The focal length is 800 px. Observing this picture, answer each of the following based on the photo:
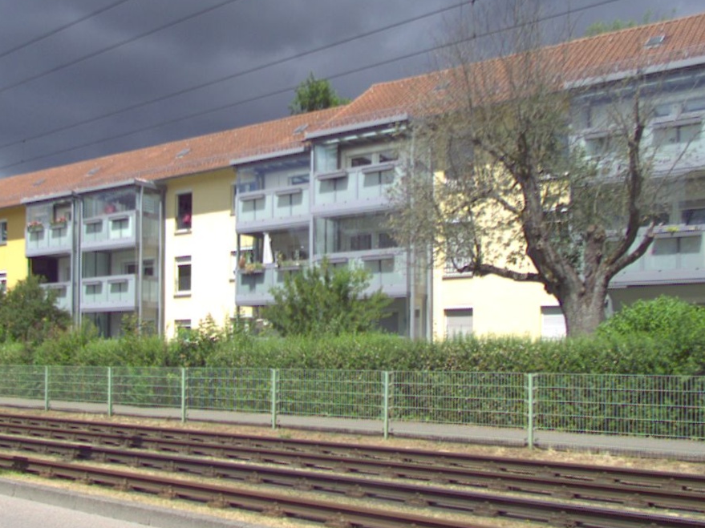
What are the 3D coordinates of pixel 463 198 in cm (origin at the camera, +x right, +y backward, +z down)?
(227, -1759, -132)

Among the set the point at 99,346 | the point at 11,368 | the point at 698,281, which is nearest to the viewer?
the point at 698,281

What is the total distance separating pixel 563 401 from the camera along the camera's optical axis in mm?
14763

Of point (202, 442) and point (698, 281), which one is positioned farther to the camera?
point (698, 281)

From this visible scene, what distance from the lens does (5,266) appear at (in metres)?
39.0

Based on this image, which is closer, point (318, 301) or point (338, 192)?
point (318, 301)

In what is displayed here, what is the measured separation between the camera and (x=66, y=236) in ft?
112

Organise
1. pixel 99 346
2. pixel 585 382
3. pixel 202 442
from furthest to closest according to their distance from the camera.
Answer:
pixel 99 346
pixel 585 382
pixel 202 442

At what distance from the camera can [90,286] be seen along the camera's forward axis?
109 ft

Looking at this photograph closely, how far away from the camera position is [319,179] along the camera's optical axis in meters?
25.7

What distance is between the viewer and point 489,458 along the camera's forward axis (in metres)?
11.4

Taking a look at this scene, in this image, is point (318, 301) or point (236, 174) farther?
point (236, 174)

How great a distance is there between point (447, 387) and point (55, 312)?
1740 cm

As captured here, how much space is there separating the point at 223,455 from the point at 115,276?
2465 cm

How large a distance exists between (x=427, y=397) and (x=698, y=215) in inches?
416

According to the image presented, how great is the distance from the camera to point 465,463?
1161 centimetres

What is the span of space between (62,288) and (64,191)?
6.01 m

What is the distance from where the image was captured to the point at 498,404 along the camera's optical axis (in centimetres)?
1543

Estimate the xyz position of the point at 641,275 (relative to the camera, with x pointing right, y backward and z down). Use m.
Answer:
(6.99, -21.13, 0.31)

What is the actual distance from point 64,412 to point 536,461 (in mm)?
12439

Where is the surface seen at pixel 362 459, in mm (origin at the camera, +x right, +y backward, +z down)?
(133, -10756, 2556)

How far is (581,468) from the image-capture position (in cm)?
1074

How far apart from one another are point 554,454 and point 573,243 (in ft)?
19.0
